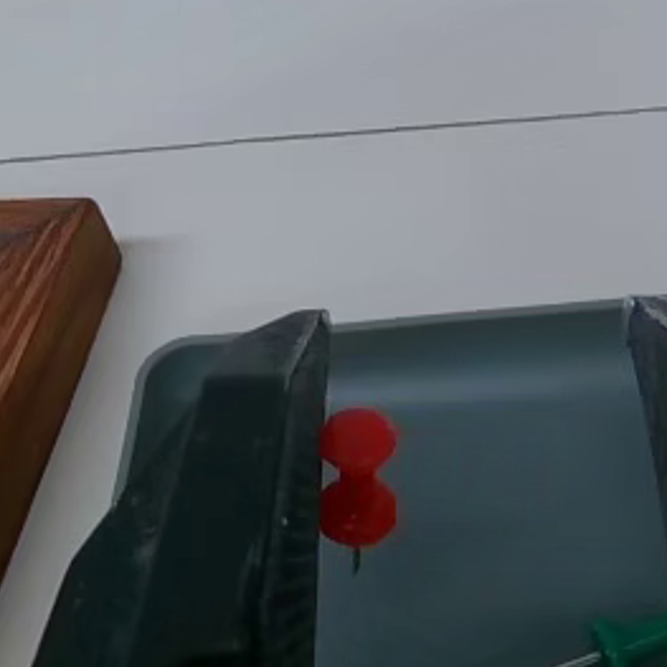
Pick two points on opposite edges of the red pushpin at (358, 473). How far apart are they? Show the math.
Actual size ≈ 1.5 cm
Opposite edges: (358, 409), (358, 554)
Size in pixels = 554 - 409 = 145 px
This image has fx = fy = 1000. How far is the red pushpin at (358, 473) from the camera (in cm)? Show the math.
Distance = focal length × actual size / size in pixels = 1000 × 1.5 / 145 = 10.3 cm
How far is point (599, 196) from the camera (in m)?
0.176
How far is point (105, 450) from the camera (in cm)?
14.7
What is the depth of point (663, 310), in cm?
9.4
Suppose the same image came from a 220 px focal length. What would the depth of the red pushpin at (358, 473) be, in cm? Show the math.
Distance = focal length × actual size / size in pixels = 220 × 1.5 / 145 = 2.3 cm
